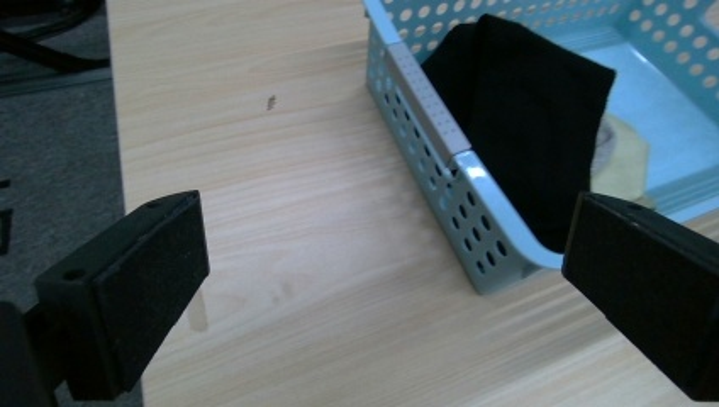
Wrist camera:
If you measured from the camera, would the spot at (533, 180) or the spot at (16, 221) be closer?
the spot at (533, 180)
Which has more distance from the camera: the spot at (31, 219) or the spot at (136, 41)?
the spot at (31, 219)
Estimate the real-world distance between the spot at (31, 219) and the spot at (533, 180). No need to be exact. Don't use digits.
forty-four inches
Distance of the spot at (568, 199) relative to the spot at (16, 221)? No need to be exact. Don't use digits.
forty-six inches
